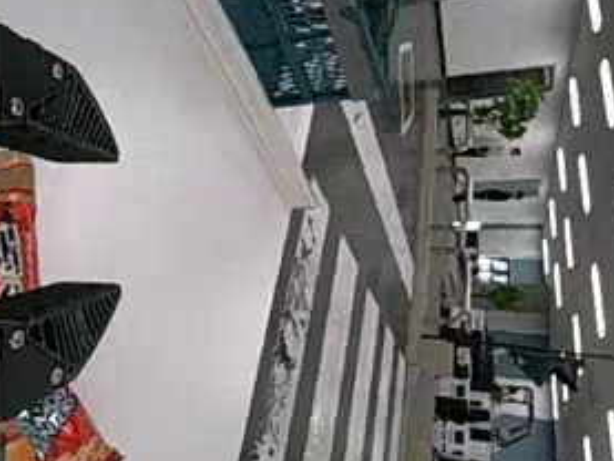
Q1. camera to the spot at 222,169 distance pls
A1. 0.5 m

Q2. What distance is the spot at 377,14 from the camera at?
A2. 0.7 m

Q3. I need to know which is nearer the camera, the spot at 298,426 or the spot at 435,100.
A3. The spot at 298,426

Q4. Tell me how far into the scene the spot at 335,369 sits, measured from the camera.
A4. 3.5 m

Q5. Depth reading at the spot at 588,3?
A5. 8.3 m

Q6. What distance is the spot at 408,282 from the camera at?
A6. 6.6 m

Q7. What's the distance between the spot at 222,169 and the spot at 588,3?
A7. 9.8 m

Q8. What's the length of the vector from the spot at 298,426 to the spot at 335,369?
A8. 0.7 m

